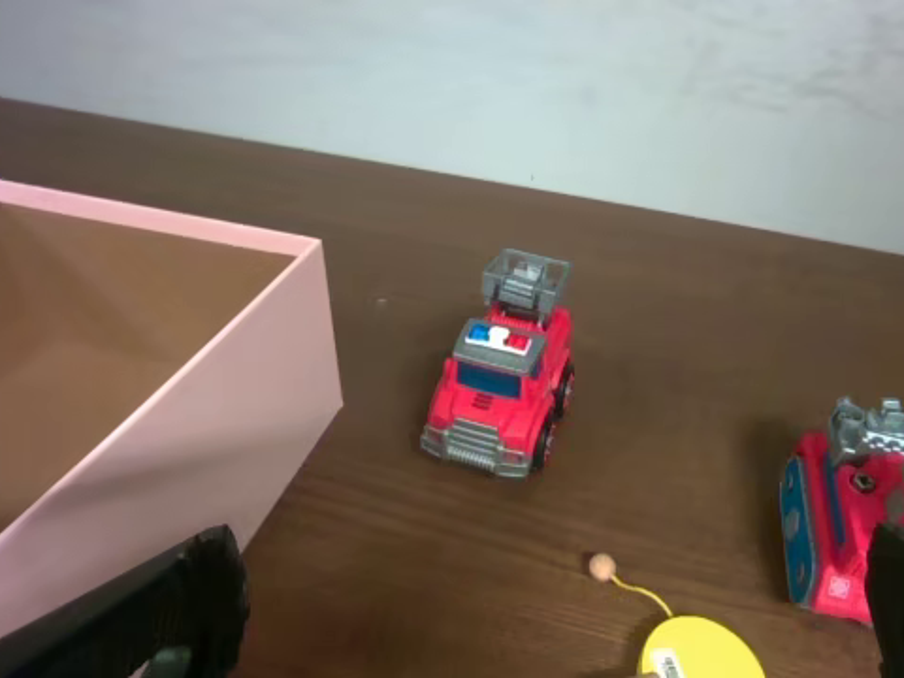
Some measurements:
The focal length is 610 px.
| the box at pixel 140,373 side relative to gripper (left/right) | Left. |
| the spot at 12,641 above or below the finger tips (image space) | Below. |
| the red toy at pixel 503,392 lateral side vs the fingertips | Left. |
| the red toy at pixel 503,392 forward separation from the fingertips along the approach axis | 18 cm. |
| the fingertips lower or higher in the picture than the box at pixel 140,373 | Lower. |
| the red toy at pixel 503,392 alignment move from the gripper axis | 2 cm left, 7 cm down. |
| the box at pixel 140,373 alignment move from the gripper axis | 23 cm left, 9 cm down. |
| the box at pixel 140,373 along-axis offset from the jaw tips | 23 cm. |
